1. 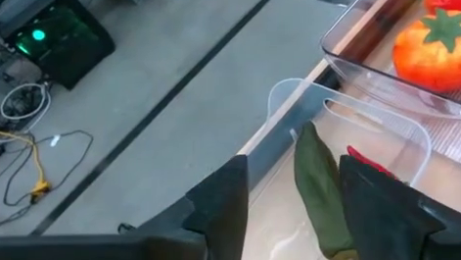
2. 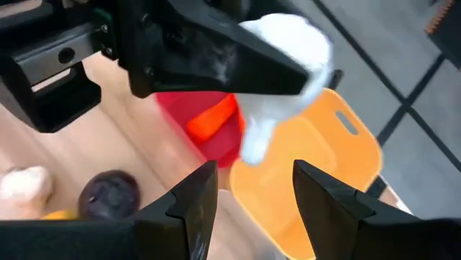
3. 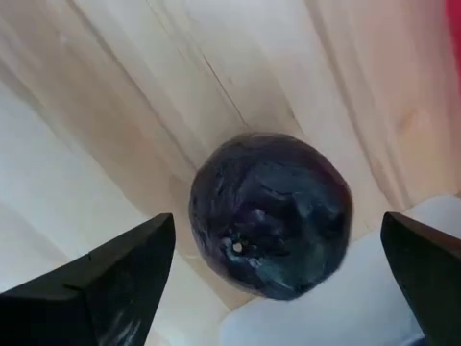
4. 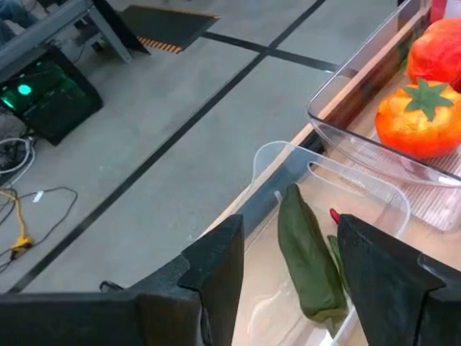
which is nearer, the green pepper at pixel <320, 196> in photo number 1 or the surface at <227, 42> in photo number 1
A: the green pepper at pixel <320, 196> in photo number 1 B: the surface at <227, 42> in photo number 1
A

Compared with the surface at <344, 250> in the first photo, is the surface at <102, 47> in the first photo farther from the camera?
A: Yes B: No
A

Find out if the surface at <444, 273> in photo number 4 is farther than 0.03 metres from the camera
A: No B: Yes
B

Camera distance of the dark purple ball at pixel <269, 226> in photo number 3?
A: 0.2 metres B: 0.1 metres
B

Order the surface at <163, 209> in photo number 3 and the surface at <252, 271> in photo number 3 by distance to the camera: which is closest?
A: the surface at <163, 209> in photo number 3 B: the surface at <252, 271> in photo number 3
B

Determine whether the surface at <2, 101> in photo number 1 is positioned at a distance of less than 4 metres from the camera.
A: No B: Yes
B

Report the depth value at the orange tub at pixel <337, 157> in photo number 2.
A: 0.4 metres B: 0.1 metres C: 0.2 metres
A

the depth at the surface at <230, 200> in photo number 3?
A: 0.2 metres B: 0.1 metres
B

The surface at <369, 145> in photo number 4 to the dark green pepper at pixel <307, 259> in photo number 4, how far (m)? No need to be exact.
0.1 metres

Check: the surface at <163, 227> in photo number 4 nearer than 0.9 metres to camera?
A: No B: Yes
A

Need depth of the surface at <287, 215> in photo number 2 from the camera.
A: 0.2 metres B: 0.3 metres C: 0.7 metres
B

